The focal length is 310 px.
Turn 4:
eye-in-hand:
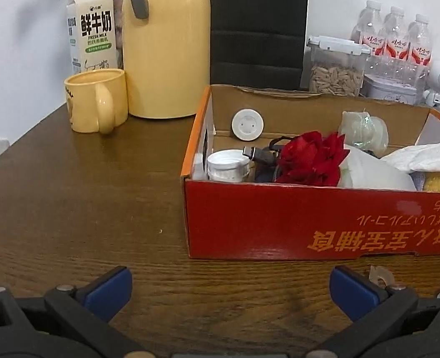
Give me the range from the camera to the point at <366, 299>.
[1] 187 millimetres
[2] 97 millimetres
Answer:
2
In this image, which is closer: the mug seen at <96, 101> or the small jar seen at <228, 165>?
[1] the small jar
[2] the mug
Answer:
1
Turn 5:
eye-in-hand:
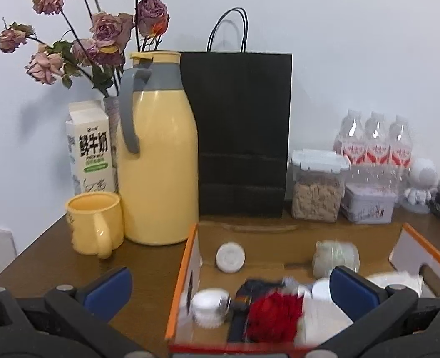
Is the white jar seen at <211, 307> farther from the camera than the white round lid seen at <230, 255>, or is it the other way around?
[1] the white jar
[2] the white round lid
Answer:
2
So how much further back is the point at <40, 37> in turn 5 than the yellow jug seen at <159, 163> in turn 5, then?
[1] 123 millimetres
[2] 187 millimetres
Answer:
2
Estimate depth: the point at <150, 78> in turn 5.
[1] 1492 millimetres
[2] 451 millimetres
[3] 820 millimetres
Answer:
2
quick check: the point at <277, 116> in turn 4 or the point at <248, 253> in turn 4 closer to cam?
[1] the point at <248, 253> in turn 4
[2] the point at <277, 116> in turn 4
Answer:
1
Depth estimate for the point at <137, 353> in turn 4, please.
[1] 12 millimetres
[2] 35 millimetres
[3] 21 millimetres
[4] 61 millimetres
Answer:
4
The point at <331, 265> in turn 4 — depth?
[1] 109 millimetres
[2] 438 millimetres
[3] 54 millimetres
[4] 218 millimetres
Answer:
4
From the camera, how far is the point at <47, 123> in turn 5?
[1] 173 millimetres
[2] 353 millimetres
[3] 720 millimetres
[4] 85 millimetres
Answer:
3
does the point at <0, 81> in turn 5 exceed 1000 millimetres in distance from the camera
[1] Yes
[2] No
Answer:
2
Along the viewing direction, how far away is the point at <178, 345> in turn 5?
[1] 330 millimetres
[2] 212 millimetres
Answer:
2
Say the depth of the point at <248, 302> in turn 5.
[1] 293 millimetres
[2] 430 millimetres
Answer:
1
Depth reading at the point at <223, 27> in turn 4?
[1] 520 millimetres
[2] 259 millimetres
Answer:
1
